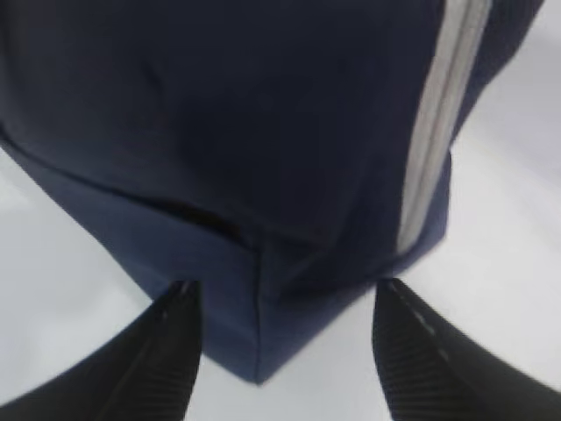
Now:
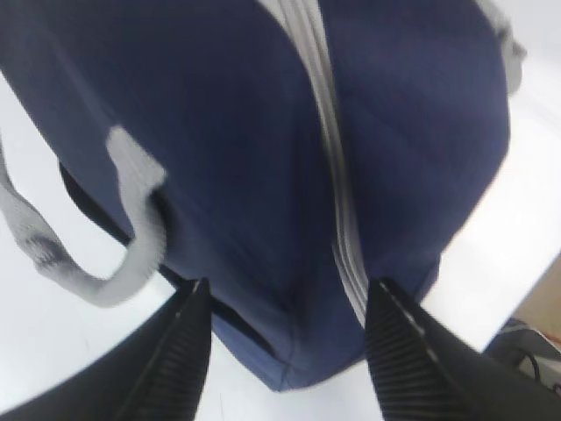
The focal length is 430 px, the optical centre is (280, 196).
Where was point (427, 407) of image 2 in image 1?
on the gripper
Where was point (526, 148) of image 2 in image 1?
[507, 255]
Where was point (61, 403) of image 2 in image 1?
on the gripper
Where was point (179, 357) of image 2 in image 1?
on the gripper
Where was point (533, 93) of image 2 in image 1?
[517, 193]
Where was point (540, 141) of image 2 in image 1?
[522, 249]
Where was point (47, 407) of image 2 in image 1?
on the gripper
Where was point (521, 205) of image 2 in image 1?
[499, 323]
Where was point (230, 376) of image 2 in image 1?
out of view
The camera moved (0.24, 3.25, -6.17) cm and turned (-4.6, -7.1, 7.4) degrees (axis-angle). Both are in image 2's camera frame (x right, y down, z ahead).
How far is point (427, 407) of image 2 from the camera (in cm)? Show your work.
Same point in image 1: it moves with the camera, so can't triangulate
Depth ≈ 7.6 cm
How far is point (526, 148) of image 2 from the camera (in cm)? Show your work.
Same point in image 1: (507, 255)
Lens distortion: small
Without the rotation = (507, 255) rotated by (4.6, 7.1, -7.4) degrees = (583, 188)
Parallax in x = 583 − 526 = 57 px
Pixels from centre = 583 − 280 = 303 px
Depth = (focal length × move right − pixels from centre × move ahead) / parallax = (430 × 0.24 − 303 × (-6.17)) / 57 = (103.2 − (-1869.51)) / 57 = 1972.71 / 57 = 34.6 cm
